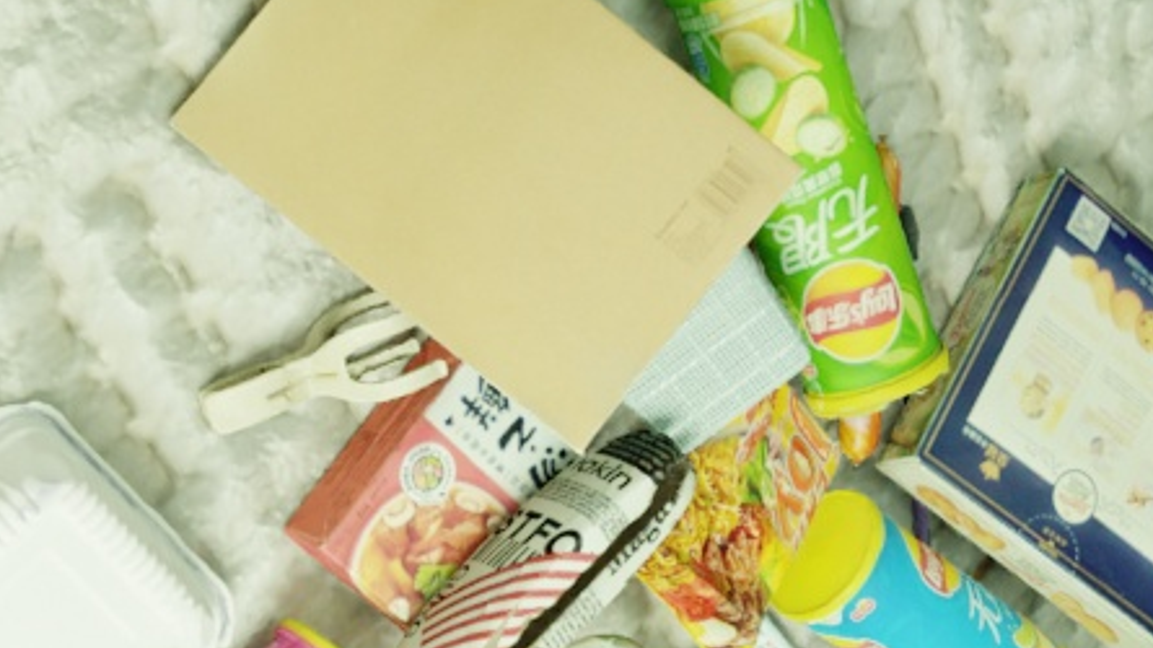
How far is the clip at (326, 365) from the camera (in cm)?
98.7
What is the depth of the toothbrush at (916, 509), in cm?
120.5
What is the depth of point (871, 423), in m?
1.16
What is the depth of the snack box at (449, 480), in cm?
105.1
